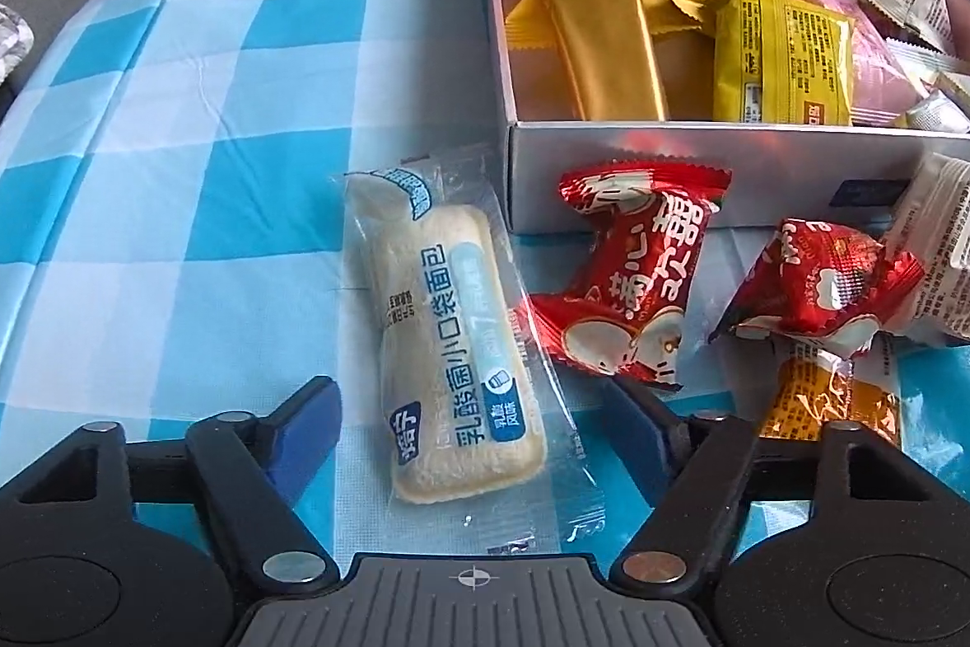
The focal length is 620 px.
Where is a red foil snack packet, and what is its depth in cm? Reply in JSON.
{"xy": [619, 318], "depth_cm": 15.7}
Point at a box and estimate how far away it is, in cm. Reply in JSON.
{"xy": [815, 173], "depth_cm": 17.4}
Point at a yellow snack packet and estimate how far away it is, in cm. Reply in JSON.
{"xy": [784, 50], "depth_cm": 19.3}
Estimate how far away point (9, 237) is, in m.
0.193
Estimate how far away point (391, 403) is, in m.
0.151
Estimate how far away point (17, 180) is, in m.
0.212
